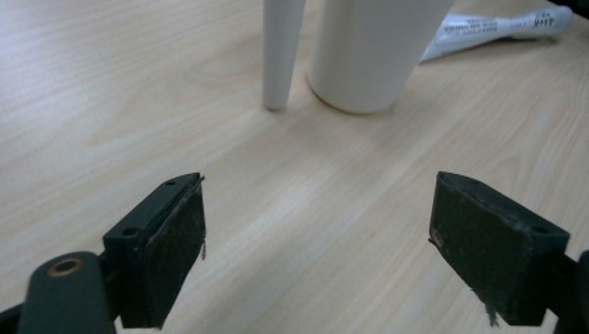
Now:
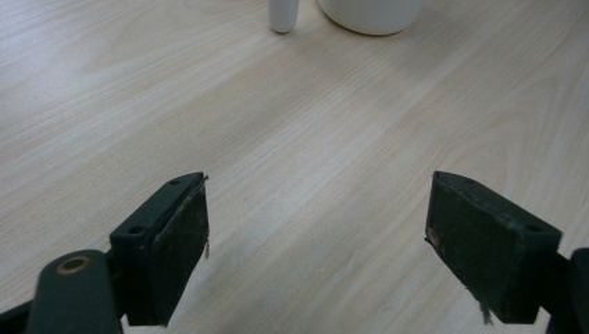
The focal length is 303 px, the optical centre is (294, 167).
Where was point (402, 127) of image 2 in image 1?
[381, 206]
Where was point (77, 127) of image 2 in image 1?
[76, 202]
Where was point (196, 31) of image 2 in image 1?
[195, 105]
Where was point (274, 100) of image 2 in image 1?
[265, 178]
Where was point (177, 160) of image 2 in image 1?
hidden
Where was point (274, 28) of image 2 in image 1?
[267, 105]
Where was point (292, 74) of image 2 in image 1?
[282, 151]
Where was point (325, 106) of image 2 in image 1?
[312, 184]
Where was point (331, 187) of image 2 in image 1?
[315, 267]
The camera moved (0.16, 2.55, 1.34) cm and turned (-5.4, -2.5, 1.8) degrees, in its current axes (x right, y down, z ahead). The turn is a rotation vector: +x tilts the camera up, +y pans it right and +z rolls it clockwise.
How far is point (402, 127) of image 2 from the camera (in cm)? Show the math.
In image 1: (381, 206)
Lens distortion: small
Corrected for the turn = (381, 206) rotated by (5.4, 2.5, -1.8) degrees = (396, 175)
Parallax in y = 175 − 127 = 48 px
Pixels from centre = 175 − 167 = 8 px
Depth = (focal length × move down − pixels from centre × move ahead) / parallax = (303 × 2.55 − 8 × 1.34) / 48 = (772.65 − 10.72) / 48 = 761.93 / 48 = 15.9 cm
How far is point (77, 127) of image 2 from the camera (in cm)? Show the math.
In image 1: (76, 202)
Lens distortion: small
Corrected for the turn = (76, 202) rotated by (5.4, 2.5, -1.8) degrees = (98, 179)
Parallax in y = 179 − 127 = 52 px
Pixels from centre = 179 − 167 = 12 px
Depth = (focal length × move down − pixels from centre × move ahead) / parallax = (303 × 2.55 − 12 × 1.34) / 52 = (772.65 − 16.08) / 52 = 756.57 / 52 = 14.5 cm
